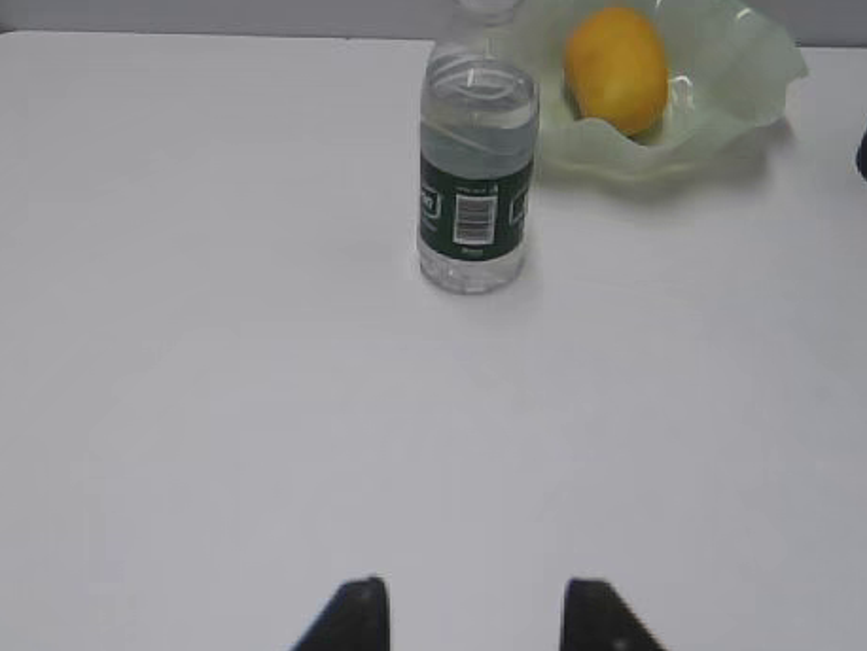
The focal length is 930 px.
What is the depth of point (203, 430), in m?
0.43
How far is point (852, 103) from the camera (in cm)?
65.4
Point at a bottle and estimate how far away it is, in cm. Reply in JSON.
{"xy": [474, 159], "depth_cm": 44.7}
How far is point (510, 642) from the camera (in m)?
0.37
